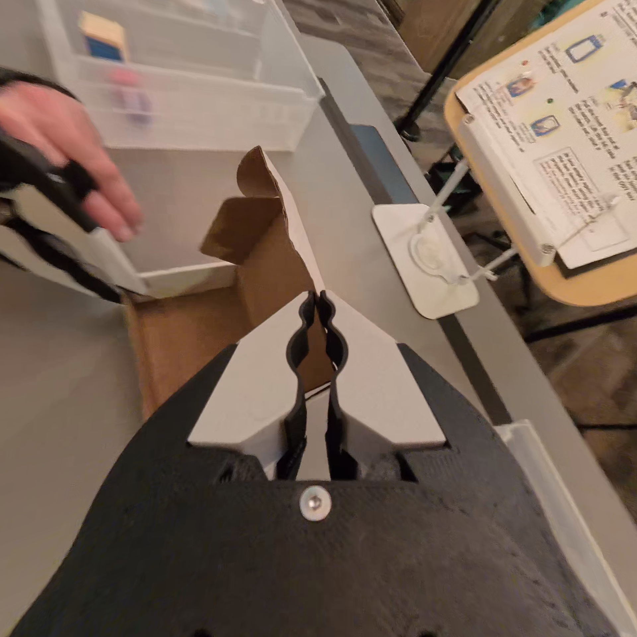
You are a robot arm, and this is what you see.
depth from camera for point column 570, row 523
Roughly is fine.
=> 28 centimetres
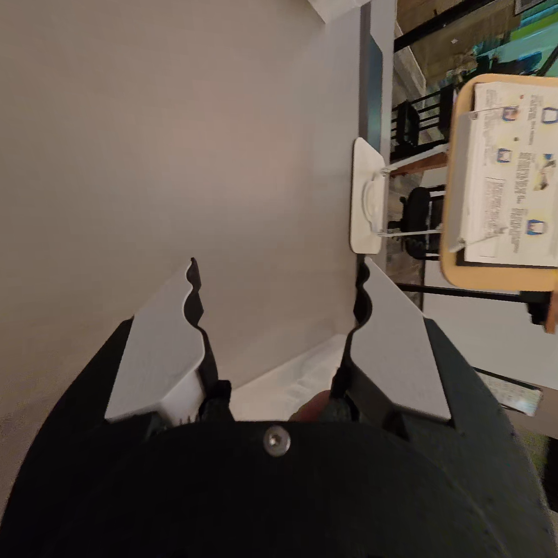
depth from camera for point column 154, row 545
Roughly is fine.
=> 4 centimetres
